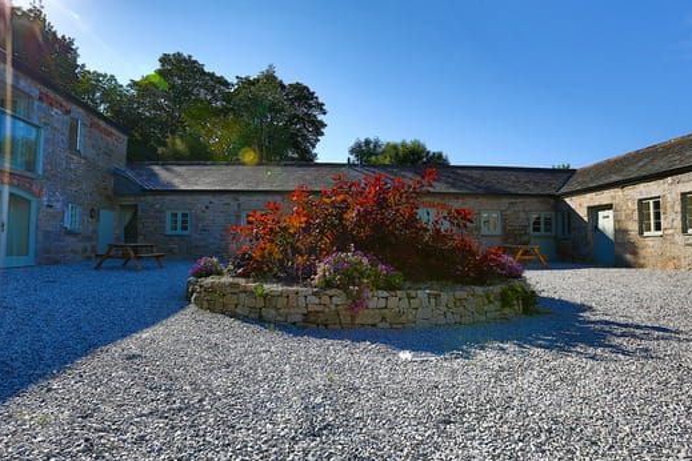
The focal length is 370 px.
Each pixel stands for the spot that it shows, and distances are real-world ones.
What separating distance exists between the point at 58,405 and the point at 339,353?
2363 mm

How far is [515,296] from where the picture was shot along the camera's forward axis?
18.7 ft

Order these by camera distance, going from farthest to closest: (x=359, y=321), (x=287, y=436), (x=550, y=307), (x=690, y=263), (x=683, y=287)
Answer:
1. (x=690, y=263)
2. (x=683, y=287)
3. (x=550, y=307)
4. (x=359, y=321)
5. (x=287, y=436)

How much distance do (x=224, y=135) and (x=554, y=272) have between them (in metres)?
28.1

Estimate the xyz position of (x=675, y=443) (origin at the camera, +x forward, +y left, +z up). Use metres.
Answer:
(2.28, -1.91, -1.24)

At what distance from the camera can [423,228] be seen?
630 cm

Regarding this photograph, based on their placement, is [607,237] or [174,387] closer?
[174,387]

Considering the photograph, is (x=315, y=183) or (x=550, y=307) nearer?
(x=550, y=307)

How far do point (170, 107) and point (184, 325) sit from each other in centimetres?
3133

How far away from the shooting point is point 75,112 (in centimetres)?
1256

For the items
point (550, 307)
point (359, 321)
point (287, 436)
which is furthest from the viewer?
point (550, 307)

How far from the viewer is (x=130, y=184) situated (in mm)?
15363

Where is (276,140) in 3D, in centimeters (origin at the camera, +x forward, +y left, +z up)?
(3171, 605, 779)

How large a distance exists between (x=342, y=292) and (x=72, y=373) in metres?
2.95

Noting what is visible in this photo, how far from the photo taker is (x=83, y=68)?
27.2 m

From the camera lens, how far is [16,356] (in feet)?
11.2

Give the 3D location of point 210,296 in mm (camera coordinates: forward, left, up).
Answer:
(5597, 2078, -998)

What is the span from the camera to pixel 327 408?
263 centimetres

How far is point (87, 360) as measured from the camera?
11.2ft

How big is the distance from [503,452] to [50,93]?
1470 cm

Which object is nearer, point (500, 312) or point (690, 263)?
point (500, 312)

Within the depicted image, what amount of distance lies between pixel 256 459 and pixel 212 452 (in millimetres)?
260

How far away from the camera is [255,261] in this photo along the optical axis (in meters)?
6.09
